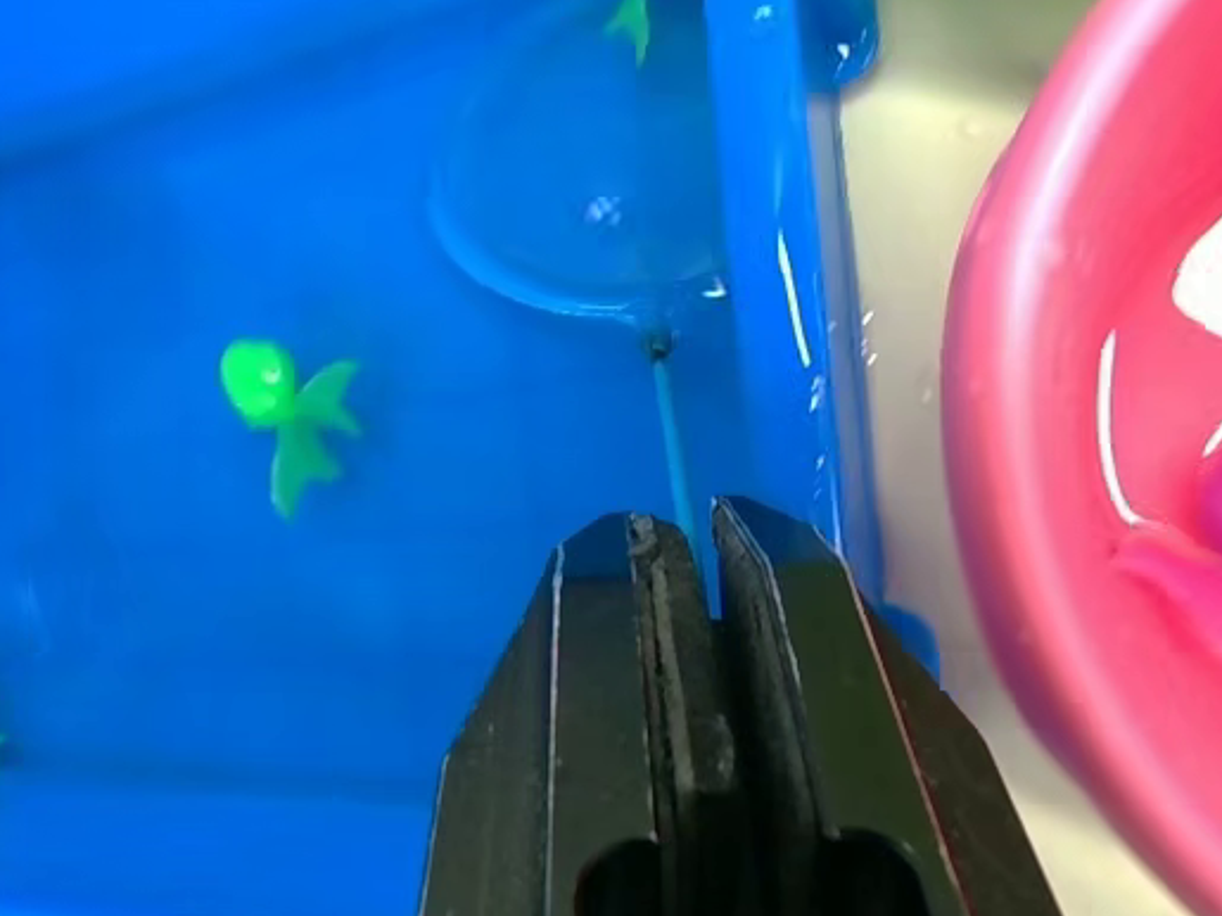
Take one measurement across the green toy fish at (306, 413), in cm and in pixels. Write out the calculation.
Physical size ≈ 3.0 cm
Endpoints: (277, 344), (333, 477)
Size in the image = √((333 - 277)² + (477 - 344)²) = 144 px
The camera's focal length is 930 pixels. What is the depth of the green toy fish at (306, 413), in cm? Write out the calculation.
Depth = focal length × physical size / size in the image = 930 × 3.0 / 144 = 19.4 cm
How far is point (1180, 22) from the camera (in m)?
0.078
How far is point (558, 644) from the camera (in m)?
0.067
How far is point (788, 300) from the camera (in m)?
0.102
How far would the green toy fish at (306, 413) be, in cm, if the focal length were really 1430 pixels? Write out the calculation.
Depth = focal length × physical size / size in the image = 1430 × 3.0 / 144 = 29.8 cm
